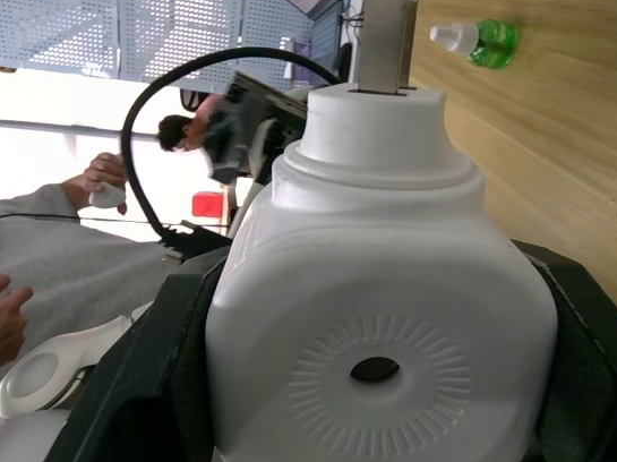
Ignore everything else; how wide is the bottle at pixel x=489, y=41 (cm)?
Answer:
3.7
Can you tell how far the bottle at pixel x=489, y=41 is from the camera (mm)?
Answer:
408
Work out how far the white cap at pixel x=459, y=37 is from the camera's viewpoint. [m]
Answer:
0.401
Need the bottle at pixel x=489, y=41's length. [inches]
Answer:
2.8
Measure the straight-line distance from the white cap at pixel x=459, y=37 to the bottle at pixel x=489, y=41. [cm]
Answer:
3.2
